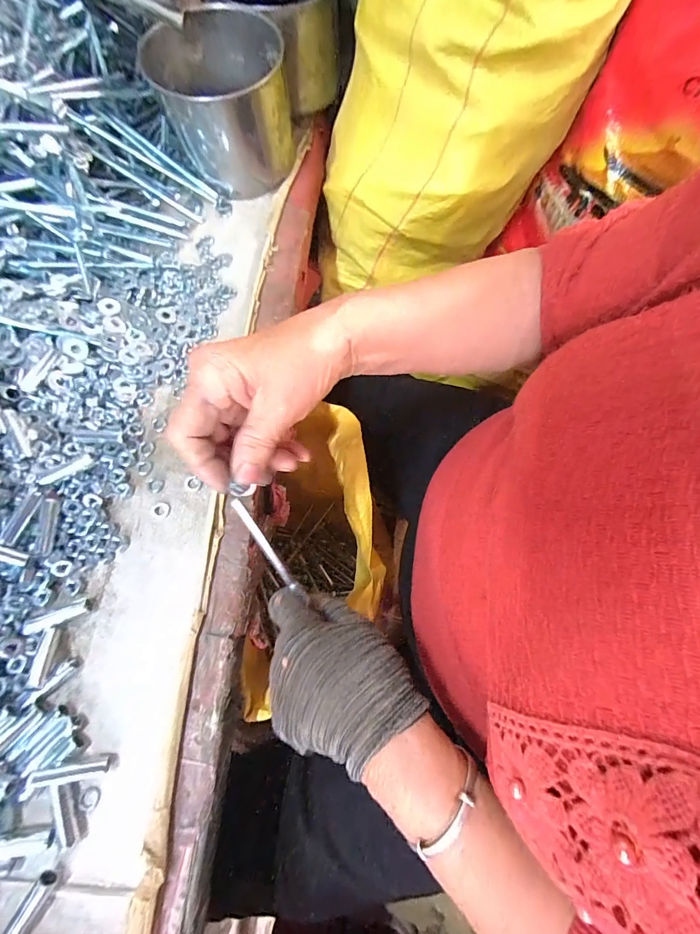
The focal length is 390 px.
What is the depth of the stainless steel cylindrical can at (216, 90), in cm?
41.0
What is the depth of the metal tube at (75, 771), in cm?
26.0
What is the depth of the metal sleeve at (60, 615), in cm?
29.3
